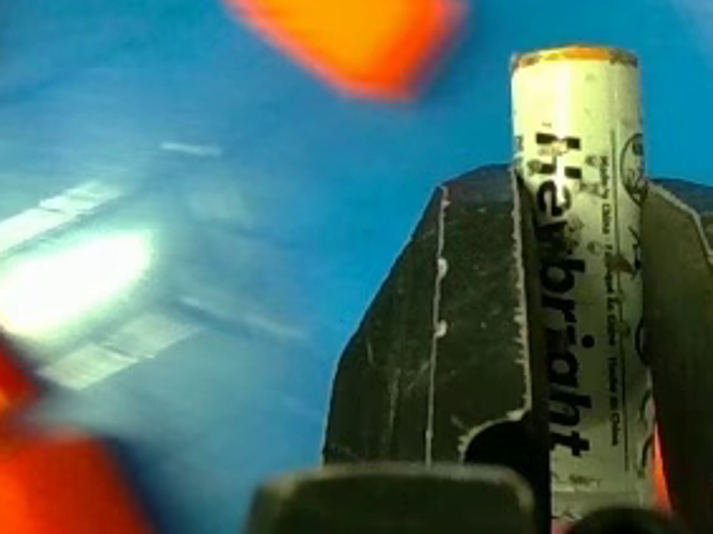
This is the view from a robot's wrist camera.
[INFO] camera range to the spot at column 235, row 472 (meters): 0.176
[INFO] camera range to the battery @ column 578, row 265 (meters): 0.098
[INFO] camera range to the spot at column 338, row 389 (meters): 0.072
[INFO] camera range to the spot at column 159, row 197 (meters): 0.186
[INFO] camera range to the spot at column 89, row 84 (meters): 0.192
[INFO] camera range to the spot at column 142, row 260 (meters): 0.184
